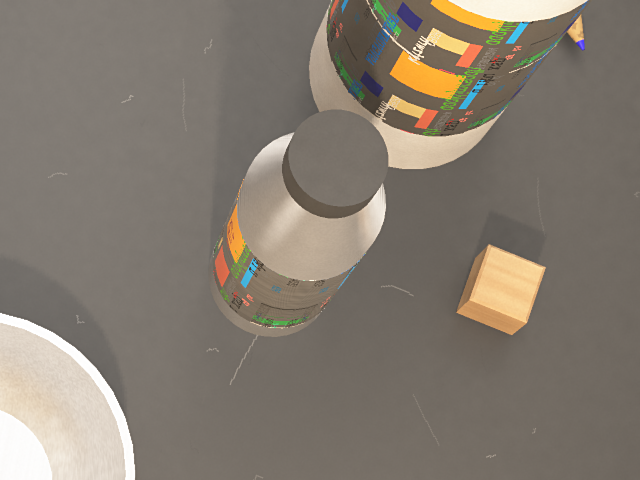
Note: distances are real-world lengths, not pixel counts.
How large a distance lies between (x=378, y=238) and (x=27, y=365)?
0.463 ft

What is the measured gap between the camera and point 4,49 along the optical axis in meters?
0.684

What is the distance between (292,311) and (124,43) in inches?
5.20

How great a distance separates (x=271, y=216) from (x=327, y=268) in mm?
26

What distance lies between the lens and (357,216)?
560mm

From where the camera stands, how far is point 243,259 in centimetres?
60.4

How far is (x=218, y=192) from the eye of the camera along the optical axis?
683 mm

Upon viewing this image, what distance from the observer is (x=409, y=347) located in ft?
2.231

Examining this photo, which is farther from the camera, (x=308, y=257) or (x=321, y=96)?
(x=321, y=96)

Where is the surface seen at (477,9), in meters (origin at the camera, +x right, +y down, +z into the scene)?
(0.047, -0.069, 0.551)

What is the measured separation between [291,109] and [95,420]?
0.146 meters

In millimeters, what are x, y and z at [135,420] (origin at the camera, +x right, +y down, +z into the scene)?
(-66, 64, 656)

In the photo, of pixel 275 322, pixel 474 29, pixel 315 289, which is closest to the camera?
pixel 474 29

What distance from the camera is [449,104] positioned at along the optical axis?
62.7 centimetres

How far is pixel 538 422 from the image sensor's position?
26.79 inches

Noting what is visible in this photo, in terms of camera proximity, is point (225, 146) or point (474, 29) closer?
point (474, 29)

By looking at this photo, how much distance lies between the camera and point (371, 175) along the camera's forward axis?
0.542m
